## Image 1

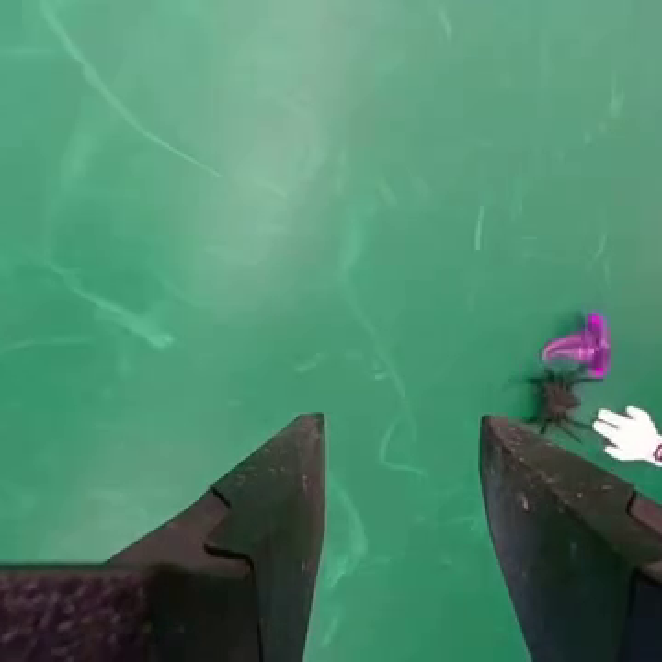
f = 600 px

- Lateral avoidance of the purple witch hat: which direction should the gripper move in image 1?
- left
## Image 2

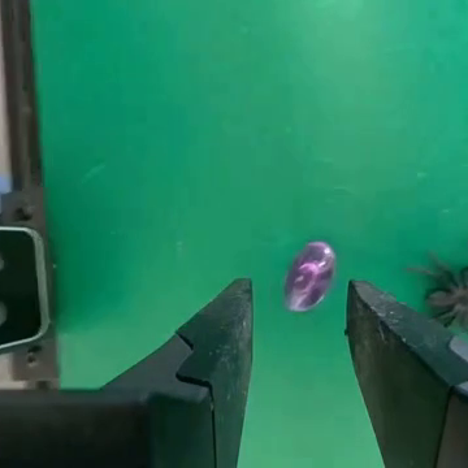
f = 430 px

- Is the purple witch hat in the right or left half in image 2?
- right
